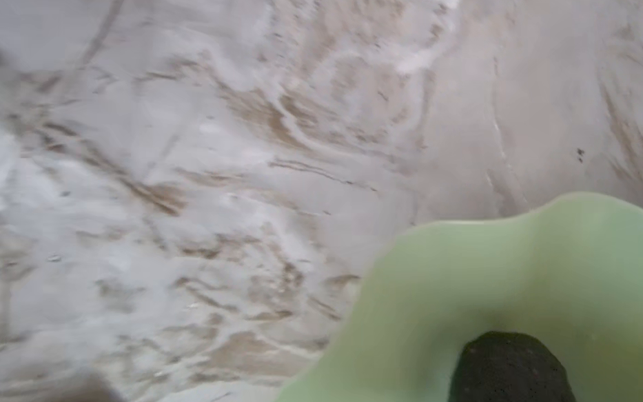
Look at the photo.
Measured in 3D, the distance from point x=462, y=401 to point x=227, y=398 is 10 centimetres.
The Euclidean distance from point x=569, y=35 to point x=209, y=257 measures 22 centimetres.
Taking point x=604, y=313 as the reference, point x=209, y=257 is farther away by 5 centimetres.
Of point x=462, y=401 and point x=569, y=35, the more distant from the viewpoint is point x=569, y=35.
